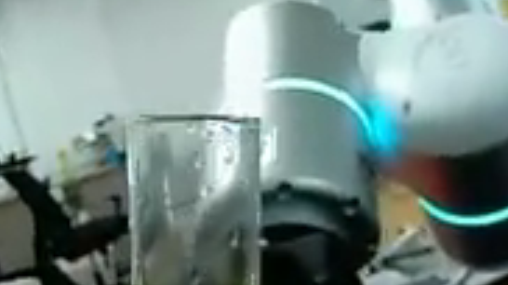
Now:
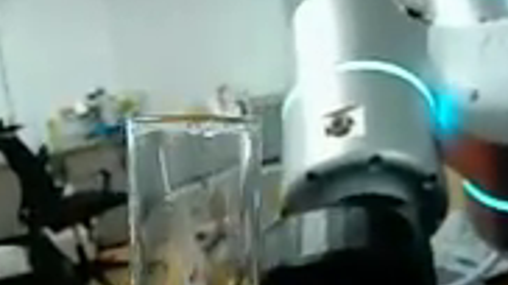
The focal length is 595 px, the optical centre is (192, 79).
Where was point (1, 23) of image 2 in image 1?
[6, 58]
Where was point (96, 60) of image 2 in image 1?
[102, 87]
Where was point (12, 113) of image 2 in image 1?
[24, 146]
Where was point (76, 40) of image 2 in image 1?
[81, 69]
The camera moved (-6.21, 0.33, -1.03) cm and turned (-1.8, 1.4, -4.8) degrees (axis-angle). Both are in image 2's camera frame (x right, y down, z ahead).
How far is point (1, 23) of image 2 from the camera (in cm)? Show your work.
Match in image 1: (6, 58)
Lens distortion: too large to triangulate
Depth by eye: about 508.1 cm
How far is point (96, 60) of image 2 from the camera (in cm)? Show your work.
Match in image 1: (102, 87)
Lens distortion: small
Corrected for the turn = (102, 87) rotated by (1.8, -1.4, 4.8) degrees = (87, 60)
Parallax in x = 87 - 96 = -9 px, too small to triangulate
Depth by eye: about 513.1 cm
